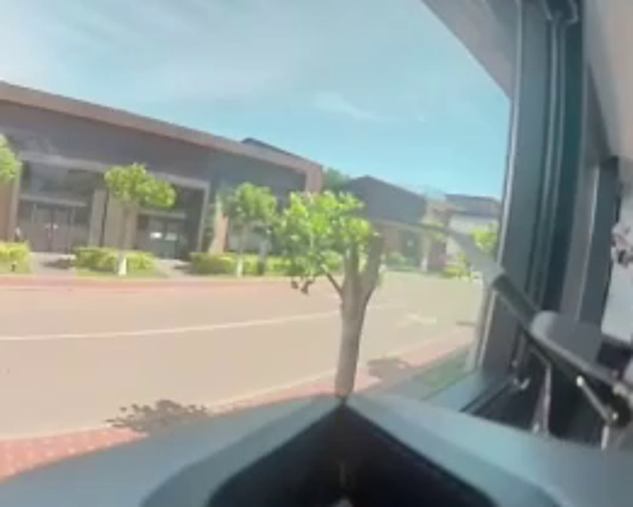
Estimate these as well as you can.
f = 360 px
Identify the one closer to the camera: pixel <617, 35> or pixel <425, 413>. pixel <425, 413>
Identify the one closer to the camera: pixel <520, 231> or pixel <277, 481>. pixel <277, 481>
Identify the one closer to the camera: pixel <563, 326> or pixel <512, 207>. pixel <563, 326>
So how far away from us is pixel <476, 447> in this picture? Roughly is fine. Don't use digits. seven centimetres
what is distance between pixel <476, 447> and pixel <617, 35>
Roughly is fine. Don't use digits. one hundred fifteen centimetres
